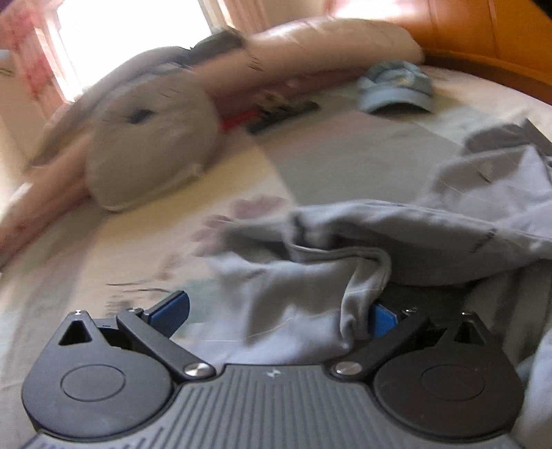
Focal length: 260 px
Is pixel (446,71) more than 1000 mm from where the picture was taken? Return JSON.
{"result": false}
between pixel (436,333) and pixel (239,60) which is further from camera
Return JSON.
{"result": "pixel (239,60)"}
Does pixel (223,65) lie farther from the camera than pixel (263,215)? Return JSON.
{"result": true}
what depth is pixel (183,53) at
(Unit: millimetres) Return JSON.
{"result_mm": 545}
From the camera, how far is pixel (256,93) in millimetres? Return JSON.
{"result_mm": 591}
